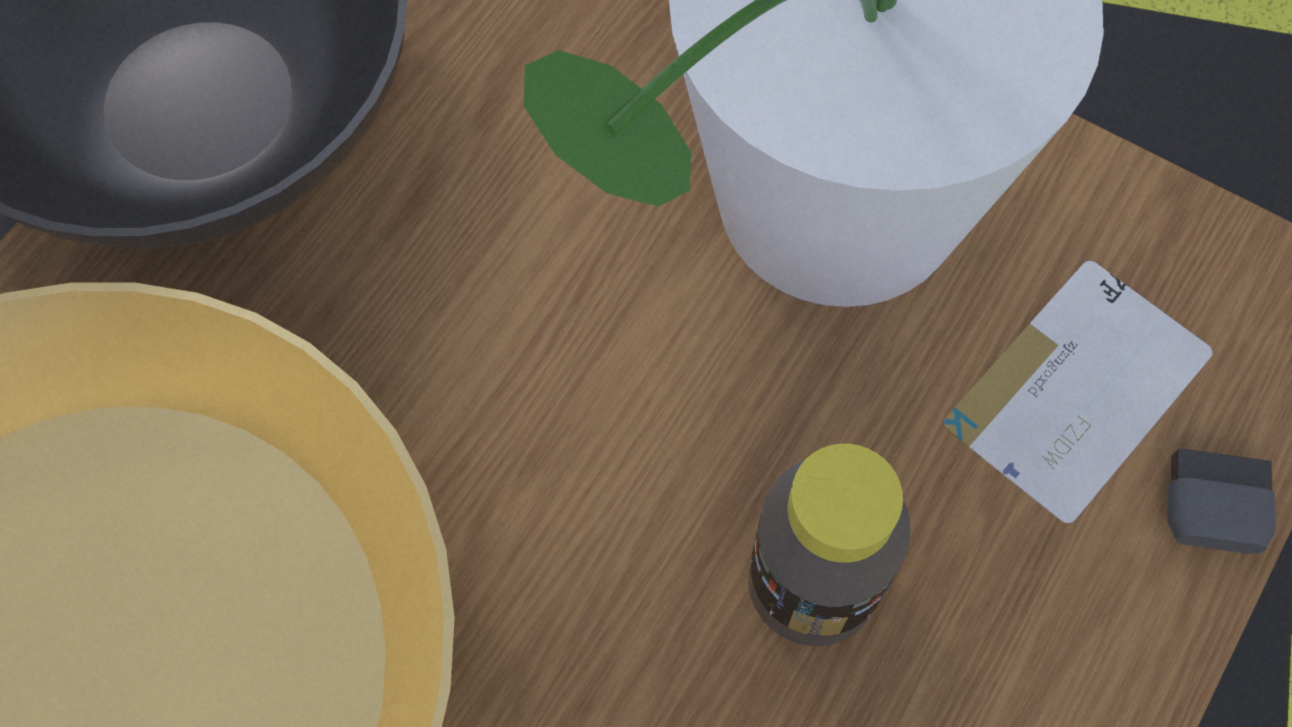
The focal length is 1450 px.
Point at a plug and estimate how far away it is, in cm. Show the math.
Position in the image: (1221, 501)
Edges: (1168, 494), (1274, 509)
Apparent size = sqrt((1274 - 1168)^2 + (509 - 494)^2) = 107 px
Real size: about 3.4 cm
Distance from the camera = focal length * real size / apparent size = 1450 * 3.4 / 107 = 46.1 cm
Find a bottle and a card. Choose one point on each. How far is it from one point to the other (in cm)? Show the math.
Bottle: at (828, 544), depth: about 38.5 cm
Card: at (1078, 390), depth: about 49.8 cm
Offset in the image plane: about 10.7 cm
Depth offset = 49.8 - 38.5 = 11.3 cm
Straight-line distance = sqrt(offset in the image plane^2 + depth offset^2) = sqrt(10.7^2 + 11.3^2) = 15.6 cm
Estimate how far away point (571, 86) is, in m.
0.323
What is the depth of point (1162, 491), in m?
0.484
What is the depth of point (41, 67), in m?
0.538
